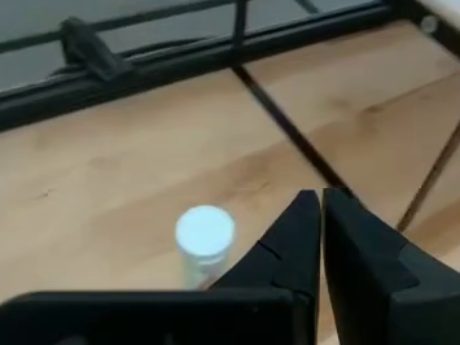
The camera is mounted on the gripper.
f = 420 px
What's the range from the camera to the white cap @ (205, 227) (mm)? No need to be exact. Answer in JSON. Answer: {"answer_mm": 188}
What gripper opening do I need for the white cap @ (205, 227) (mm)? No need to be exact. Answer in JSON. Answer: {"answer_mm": 26}
